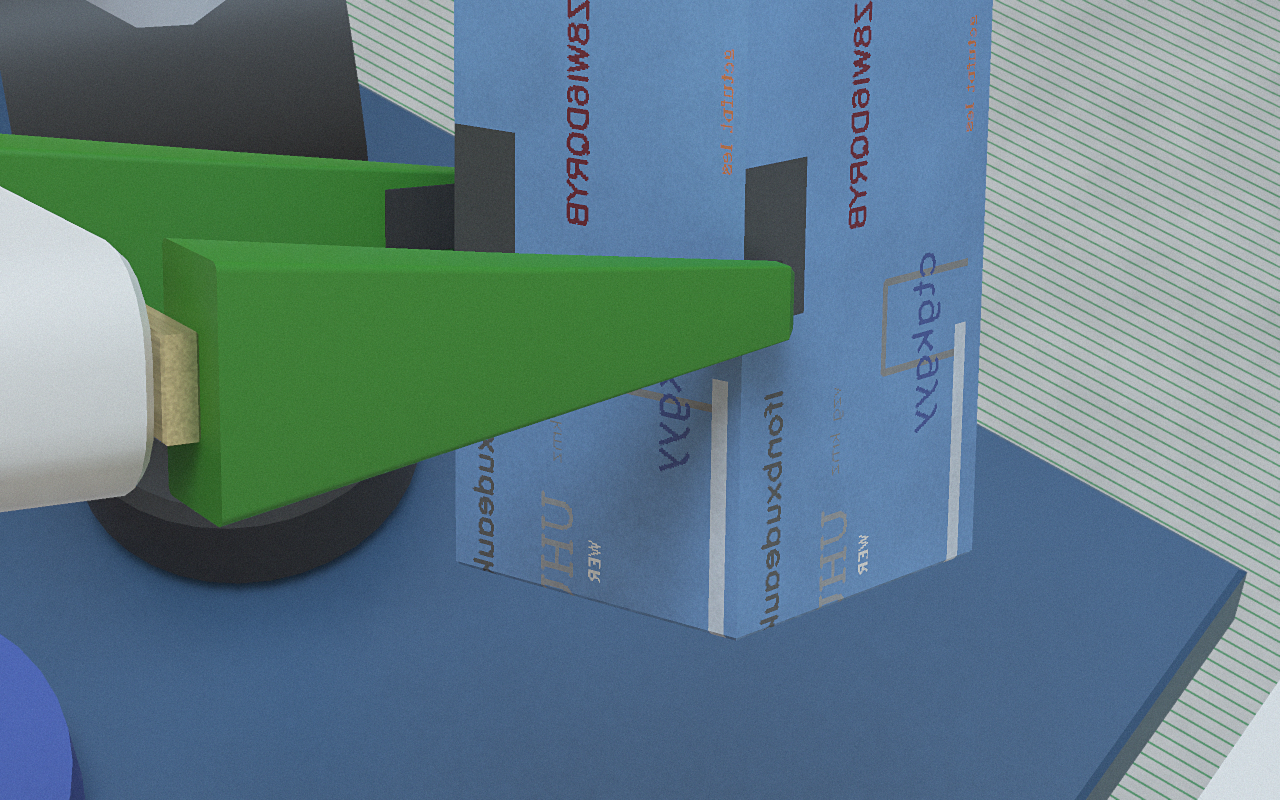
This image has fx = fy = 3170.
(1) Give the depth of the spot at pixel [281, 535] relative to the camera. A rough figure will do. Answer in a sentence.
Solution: The depth at the spot at pixel [281, 535] is 85 cm.
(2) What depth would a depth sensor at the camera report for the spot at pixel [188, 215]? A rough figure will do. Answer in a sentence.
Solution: From the viewpoint of this photo, the spot at pixel [188, 215] is 57 cm away.
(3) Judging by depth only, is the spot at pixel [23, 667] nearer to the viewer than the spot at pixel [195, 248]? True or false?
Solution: false
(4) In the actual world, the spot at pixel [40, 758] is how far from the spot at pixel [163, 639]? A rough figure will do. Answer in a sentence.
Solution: The estimated distance from the spot at pixel [163, 639] to the spot at pixel [40, 758] is 6 cm.
